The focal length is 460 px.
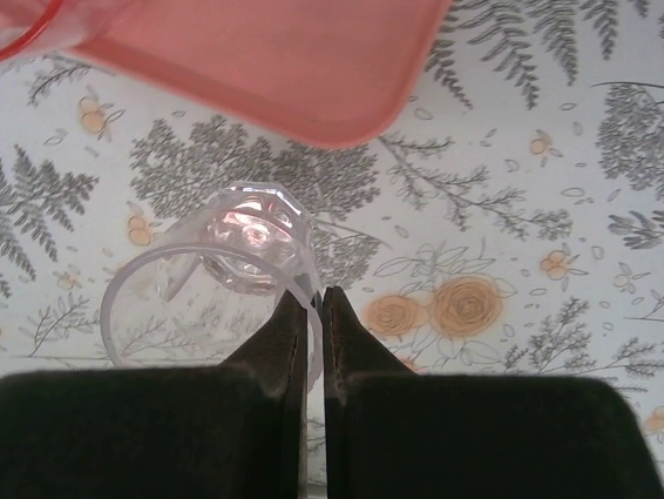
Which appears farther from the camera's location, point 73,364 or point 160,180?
point 73,364

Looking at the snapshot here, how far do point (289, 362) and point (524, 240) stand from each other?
193mm

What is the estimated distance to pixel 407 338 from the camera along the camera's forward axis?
0.871ft

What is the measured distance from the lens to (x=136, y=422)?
33 mm

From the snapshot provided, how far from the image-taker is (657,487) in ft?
0.104

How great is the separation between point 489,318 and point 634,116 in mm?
124

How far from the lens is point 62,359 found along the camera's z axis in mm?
267

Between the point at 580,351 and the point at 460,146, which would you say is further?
the point at 580,351

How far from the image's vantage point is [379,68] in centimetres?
20.2

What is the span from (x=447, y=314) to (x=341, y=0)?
0.168 m

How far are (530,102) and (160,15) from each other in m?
0.170

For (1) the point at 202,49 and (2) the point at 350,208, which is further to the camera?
(2) the point at 350,208

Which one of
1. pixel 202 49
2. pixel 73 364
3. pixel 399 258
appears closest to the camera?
pixel 202 49

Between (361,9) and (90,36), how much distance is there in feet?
0.379

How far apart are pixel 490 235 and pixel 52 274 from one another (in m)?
0.234

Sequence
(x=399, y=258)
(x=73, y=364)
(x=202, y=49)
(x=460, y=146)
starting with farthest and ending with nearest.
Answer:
(x=73, y=364) → (x=399, y=258) → (x=460, y=146) → (x=202, y=49)

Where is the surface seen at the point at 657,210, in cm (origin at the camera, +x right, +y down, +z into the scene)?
(16.7, -2.0, 23.7)

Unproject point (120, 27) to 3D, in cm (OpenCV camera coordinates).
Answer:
(-9.1, -9.6, 19.3)

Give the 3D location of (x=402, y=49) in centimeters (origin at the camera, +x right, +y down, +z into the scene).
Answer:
(3.1, -8.7, 19.8)

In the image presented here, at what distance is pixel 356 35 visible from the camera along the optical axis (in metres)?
0.196

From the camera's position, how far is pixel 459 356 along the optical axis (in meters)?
0.272

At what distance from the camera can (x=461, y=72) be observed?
0.207 meters

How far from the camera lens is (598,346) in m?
0.271
